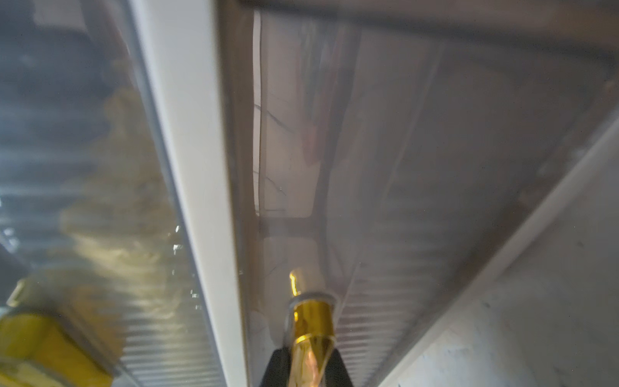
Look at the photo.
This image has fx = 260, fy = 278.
pixel (553,378) observed depth - 2.5 inches.
pixel (437,339) distance to camera - 4.2 inches.
measured distance pixel (505,277) to pixel (437,339) - 1.8 inches.
pixel (180,383) vs pixel (505,277) closest - Pixel (505,277).
d(pixel (570,359), pixel (375,284)) - 1.9 inches.
depth to pixel (570,359) - 2.4 inches.
lens-to-pixel (375,284) distance - 3.4 inches.
